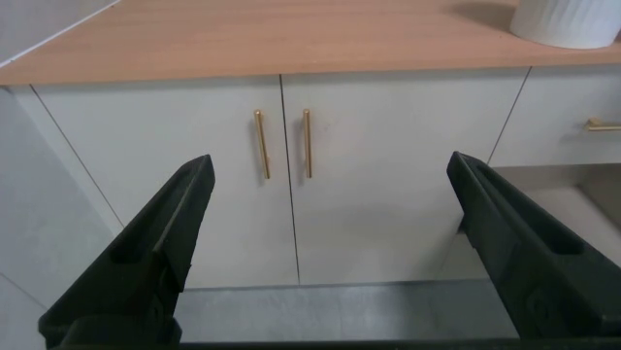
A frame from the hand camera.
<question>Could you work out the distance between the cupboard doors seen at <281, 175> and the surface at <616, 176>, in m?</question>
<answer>0.777 metres</answer>
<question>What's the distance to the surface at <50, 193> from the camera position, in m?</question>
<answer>0.577 metres</answer>
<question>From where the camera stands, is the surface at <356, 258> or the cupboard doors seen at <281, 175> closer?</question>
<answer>the cupboard doors seen at <281, 175></answer>
